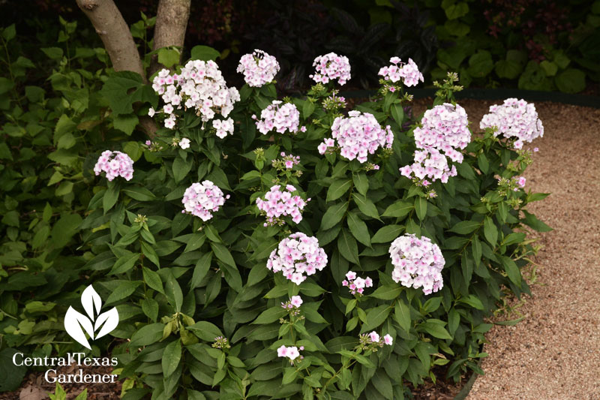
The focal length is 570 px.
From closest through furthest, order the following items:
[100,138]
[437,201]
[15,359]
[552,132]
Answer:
[437,201] < [15,359] < [100,138] < [552,132]

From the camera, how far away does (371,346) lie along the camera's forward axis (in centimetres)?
225

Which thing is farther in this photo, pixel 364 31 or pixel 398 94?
pixel 364 31

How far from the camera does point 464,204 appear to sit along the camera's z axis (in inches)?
109

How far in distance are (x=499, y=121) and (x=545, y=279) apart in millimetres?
1432

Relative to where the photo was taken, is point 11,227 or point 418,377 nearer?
point 418,377

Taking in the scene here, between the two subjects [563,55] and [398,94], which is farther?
[563,55]

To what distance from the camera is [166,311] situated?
259cm

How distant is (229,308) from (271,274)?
280mm

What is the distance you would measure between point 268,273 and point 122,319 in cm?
71

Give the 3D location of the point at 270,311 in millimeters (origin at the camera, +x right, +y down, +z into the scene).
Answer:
(-118, 443, 2289)

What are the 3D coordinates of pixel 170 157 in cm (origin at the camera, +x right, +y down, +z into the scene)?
(-61, -20, 273)

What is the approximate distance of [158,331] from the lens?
2447 millimetres

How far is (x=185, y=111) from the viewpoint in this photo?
8.69 feet

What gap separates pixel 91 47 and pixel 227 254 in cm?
412

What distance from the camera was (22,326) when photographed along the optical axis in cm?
307

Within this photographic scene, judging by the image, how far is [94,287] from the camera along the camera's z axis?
9.76 feet

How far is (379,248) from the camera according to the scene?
2482 mm

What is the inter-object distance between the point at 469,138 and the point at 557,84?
4.15 metres

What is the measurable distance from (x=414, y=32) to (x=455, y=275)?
3.96 metres

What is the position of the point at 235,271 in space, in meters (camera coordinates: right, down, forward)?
(-0.28, 0.31, 2.52)

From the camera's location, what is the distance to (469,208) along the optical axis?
268cm

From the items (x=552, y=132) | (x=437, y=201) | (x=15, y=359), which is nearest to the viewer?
(x=437, y=201)
